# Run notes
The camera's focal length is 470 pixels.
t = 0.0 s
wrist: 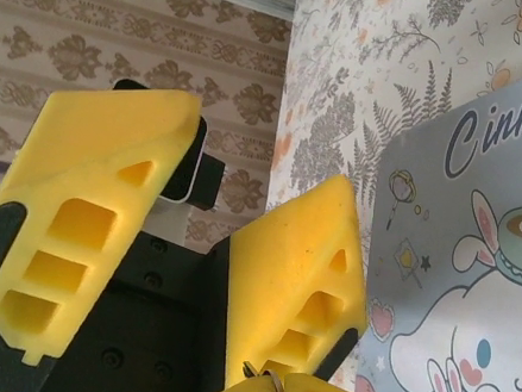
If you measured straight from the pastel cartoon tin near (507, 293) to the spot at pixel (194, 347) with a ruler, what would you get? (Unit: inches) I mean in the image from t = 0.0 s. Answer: 3.8
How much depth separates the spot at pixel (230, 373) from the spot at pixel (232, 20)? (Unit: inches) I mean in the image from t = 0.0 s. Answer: 24.9
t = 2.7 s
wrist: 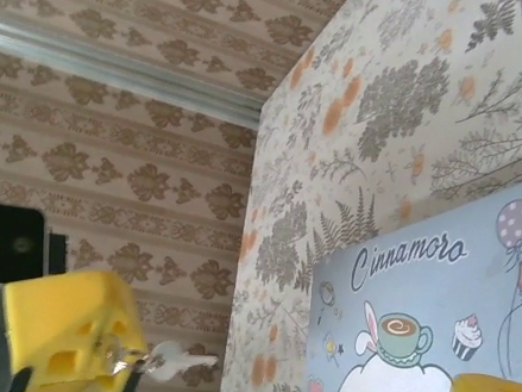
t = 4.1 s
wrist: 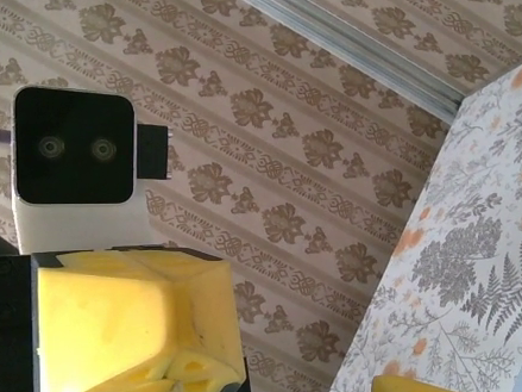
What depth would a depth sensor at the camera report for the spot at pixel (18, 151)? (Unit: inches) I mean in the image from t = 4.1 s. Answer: 6.5
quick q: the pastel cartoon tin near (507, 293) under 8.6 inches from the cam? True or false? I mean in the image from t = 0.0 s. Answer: true
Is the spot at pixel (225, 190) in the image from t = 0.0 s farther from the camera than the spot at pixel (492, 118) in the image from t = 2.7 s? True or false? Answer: true
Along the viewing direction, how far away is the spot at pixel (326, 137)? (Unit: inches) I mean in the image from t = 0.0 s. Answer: 18.9
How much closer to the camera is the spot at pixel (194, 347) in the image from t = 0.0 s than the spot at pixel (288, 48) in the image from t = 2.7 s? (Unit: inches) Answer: 22.9
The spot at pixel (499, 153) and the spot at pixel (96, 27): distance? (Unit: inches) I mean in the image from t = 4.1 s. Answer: 24.5
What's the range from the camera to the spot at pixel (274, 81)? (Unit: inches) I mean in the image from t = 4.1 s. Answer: 30.8
